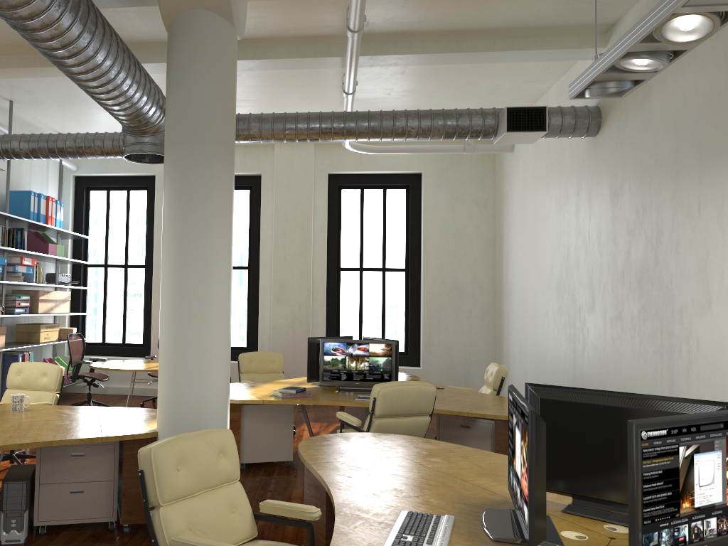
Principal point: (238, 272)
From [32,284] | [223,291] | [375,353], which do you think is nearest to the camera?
[223,291]

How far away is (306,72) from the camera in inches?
297

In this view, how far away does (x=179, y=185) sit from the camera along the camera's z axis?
4.40m

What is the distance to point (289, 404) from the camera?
21.1ft

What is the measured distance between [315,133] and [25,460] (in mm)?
4544

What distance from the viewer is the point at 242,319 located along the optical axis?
1776cm

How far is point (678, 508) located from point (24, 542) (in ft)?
12.4

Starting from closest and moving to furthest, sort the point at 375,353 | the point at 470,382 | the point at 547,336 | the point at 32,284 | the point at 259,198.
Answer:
the point at 375,353 < the point at 547,336 < the point at 32,284 < the point at 470,382 < the point at 259,198

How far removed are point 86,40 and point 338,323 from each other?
302 inches

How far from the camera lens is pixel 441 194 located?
1058cm

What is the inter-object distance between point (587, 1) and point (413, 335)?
615 cm

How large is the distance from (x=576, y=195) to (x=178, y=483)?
6076 mm

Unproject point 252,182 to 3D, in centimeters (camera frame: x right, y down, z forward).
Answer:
(25, -162, 1124)

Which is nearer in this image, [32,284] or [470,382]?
[32,284]

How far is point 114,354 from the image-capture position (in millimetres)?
11440

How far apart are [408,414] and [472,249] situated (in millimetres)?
5857

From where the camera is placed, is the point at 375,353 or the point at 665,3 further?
the point at 375,353

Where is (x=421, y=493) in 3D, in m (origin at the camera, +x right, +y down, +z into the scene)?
(0.90, 1.08, 3.09)

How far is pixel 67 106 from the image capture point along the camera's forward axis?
907 cm

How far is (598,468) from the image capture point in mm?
2831

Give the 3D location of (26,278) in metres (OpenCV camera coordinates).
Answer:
(-3.19, 0.08, 9.53)

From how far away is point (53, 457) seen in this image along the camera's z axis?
14.6 ft

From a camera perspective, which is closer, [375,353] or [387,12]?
[387,12]
